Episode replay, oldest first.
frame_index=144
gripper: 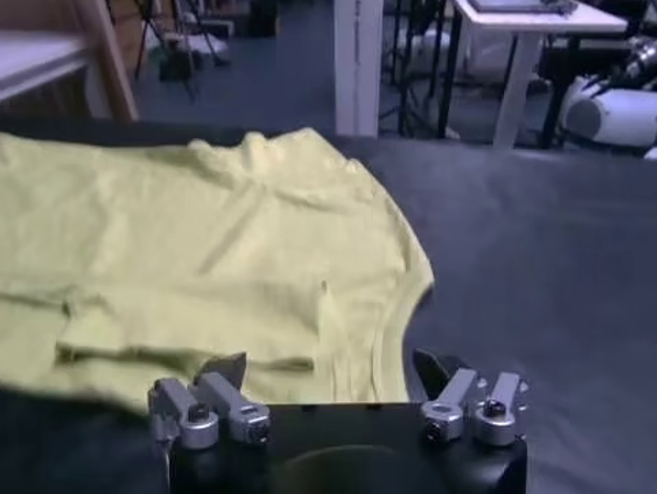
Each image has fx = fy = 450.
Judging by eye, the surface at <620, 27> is 1140 mm from the camera.
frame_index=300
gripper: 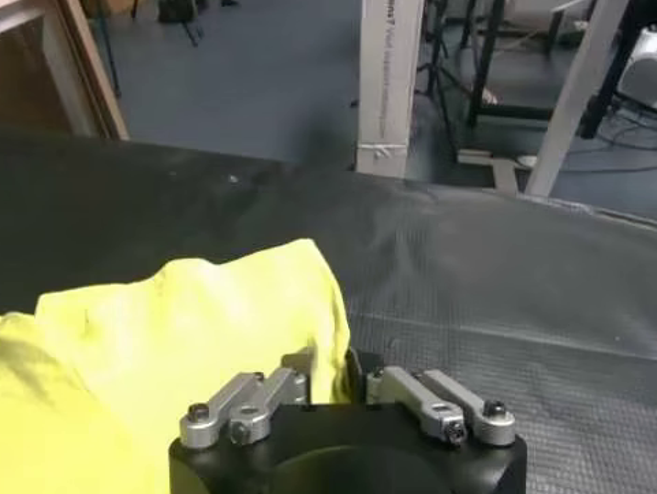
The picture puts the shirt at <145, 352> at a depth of 241 mm.
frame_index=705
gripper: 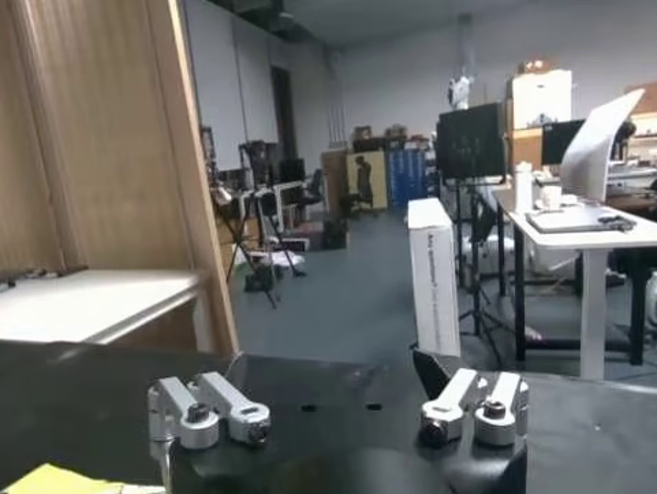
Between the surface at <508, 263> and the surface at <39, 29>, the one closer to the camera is the surface at <39, 29>.
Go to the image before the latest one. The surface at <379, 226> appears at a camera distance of 310 mm.
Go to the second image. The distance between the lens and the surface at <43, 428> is 197 mm.
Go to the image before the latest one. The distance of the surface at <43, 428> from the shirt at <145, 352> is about 59 mm.
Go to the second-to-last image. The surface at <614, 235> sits 304 mm from the camera.
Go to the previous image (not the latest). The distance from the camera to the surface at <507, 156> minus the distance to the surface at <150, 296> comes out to 1593 mm.
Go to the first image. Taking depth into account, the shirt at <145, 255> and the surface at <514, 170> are 394 mm apart.
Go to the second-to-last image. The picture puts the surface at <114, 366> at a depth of 239 mm.
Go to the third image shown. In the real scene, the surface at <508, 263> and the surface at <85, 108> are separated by 3006 mm, point to point.
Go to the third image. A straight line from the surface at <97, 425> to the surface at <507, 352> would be 2168 mm long.
